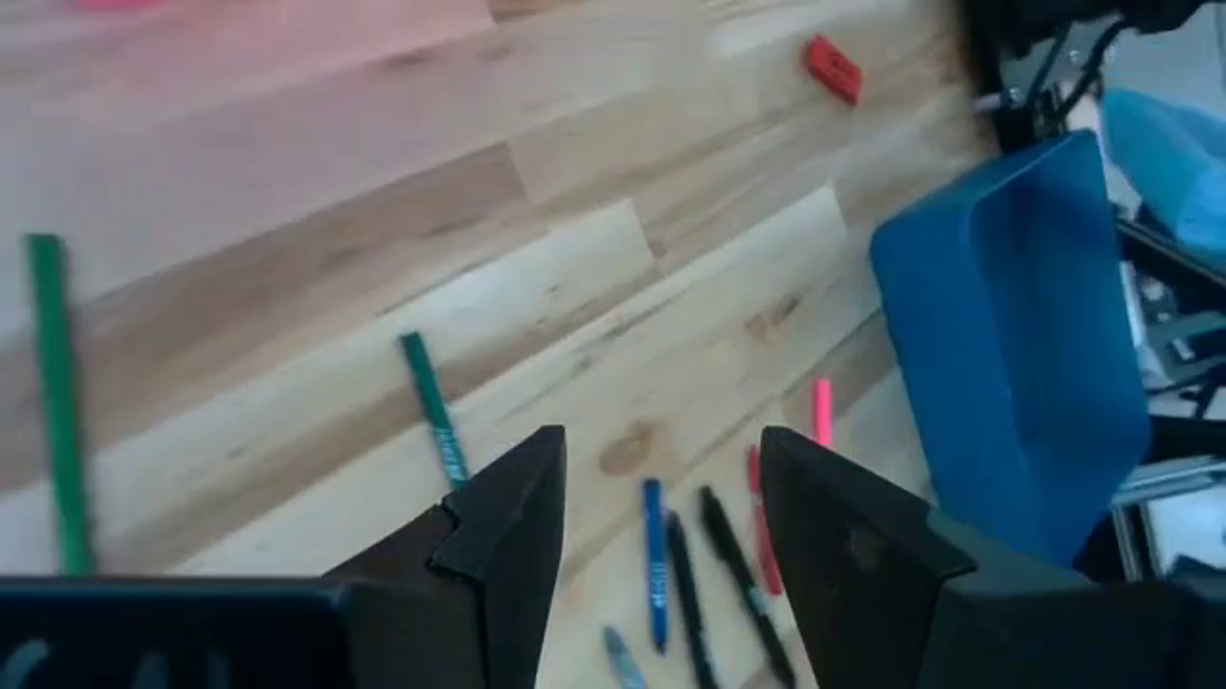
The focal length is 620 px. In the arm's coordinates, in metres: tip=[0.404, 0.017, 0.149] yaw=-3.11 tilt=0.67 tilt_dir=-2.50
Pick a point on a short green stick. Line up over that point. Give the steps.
Short green stick: pixel (431, 406)
Going straight down, the gripper lands at: (423, 405)
Gap right in the picture ≈ 0.003 m
Gap up in the picture ≈ -0.001 m
Picture right, in the arm's axes = (cos(yaw), sin(yaw)) = (cos(-3.11), sin(-3.11)) = (-1.000, -0.032)
Picture up, in the arm's axes = (-sin(yaw), cos(yaw)) = (0.032, -1.000)
Move = gap right · picture right + gap up · picture up = 0.003 · (-1.000, -0.032) + (-0.001) · (0.032, -1.000) = (-0.003, 0.001) m
Target = tip + move = (0.404, 0.017) + (-0.003, 0.001) = (0.401, 0.018) m
Distance to move = √((-0.003)² + 0.001²) = 0.003 m
Already lined up (within 0.02 m)? 0.003 < 0.02, so yes
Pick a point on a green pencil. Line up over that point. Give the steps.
Green pencil: pixel (54, 400)
Going straight down, the gripper lands at: (423, 405)
Gap right in the picture ≈ -0.112 m
Gap up in the picture ≈ 0.006 m
Picture right, in the arm's axes = (cos(yaw), sin(yaw)) = (cos(-3.11), sin(-3.11)) = (-1.000, -0.032)
Picture up, in the arm's axes = (-sin(yaw), cos(yaw)) = (0.032, -1.000)
Move = gap right · picture right + gap up · picture up = -0.112 · (-1.000, -0.032) + 0.006 · (0.032, -1.000) = (0.112, -0.002) m
Target = tip + move = (0.404, 0.017) + (0.112, -0.002) = (0.516, 0.015) m
Distance to move = √(0.112² + (-0.002)²) = 0.112 m
Already lined up (within 0.02 m)? 0.112 ≥ 0.02, so no
